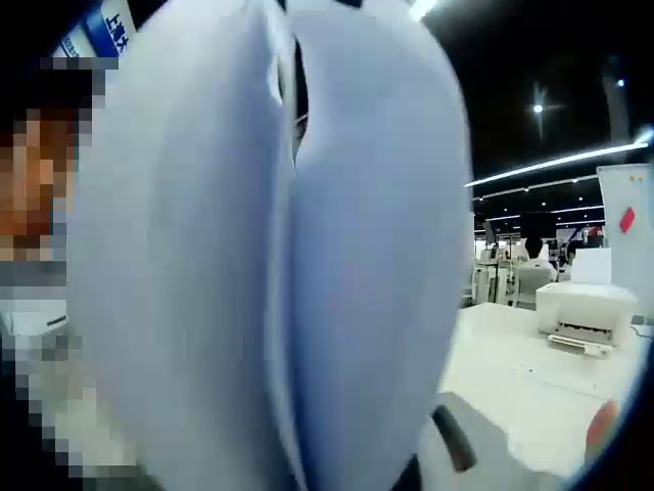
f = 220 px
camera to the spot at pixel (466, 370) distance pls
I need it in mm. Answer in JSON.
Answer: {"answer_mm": 337}
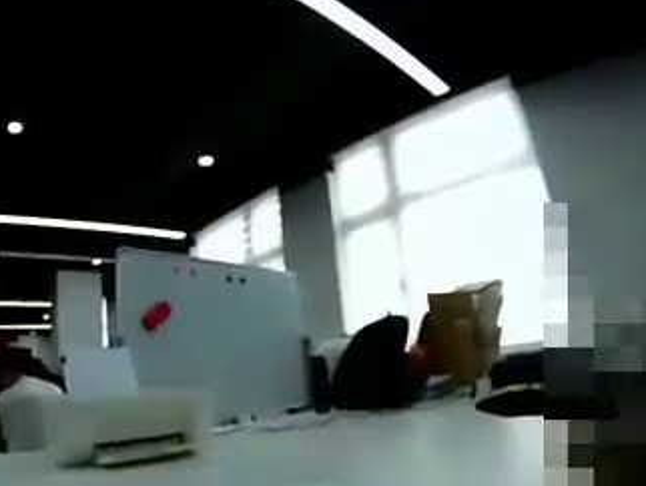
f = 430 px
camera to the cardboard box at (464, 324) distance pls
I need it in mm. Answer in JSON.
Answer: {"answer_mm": 1707}
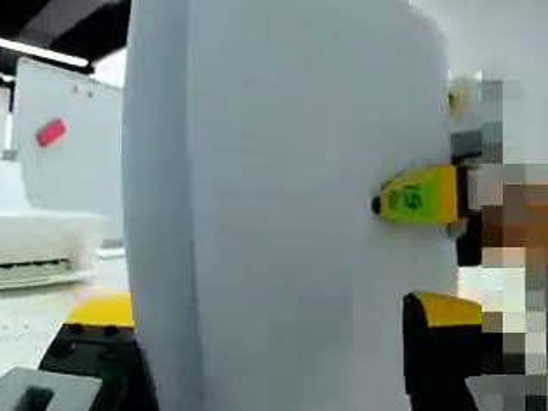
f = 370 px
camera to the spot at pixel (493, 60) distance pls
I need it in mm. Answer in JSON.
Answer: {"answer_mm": 1984}
